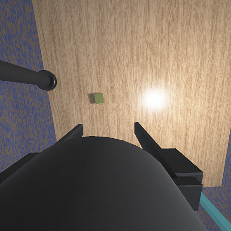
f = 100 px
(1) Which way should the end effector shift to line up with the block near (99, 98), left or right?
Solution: Left.
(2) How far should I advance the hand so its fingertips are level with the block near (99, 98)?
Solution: About 29.5 cm.
